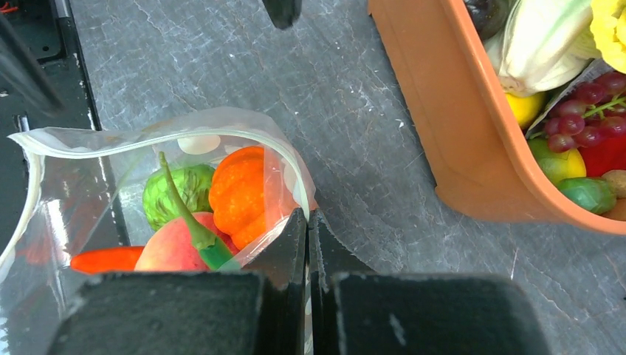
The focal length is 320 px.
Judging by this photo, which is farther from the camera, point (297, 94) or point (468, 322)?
point (297, 94)

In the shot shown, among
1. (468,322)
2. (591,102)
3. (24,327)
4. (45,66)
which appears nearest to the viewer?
(468,322)

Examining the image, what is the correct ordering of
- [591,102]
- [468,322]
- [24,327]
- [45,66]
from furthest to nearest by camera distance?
[45,66]
[24,327]
[591,102]
[468,322]

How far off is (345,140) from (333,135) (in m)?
0.015

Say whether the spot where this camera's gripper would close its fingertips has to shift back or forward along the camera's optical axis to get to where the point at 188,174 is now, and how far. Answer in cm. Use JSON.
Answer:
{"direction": "forward", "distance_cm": 9.1}

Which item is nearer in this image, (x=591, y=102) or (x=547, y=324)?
(x=591, y=102)

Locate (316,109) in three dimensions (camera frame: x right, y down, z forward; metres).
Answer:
(0.006, -0.083, 0.382)

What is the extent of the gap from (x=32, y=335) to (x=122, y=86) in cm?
26.5

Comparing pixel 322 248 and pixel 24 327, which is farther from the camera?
pixel 24 327

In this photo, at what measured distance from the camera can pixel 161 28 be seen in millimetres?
379

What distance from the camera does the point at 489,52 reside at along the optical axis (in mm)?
280

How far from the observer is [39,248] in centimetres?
31.5

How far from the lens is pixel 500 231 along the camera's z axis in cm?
37.8

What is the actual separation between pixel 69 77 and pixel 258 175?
303 mm

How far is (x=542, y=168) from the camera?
11.95 inches

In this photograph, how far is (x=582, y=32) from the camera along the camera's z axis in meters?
0.242

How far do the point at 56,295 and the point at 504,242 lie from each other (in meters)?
0.485

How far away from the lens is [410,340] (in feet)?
0.098

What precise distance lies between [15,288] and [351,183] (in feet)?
1.156

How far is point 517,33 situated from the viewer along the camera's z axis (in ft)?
0.840

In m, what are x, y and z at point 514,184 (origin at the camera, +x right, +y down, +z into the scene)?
(0.151, 0.004, 0.235)

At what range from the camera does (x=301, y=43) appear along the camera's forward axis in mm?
397

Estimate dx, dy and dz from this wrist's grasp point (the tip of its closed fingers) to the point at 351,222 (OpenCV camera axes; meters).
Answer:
(0.047, 0.032, 0.210)

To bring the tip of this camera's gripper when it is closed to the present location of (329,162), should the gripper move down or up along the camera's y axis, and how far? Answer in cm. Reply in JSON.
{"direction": "up", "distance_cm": 3.6}

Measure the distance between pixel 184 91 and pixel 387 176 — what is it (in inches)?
10.07

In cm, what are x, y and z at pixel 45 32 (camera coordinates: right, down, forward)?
(-29.7, -16.3, 35.4)

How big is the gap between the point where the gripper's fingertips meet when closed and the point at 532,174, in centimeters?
16.1
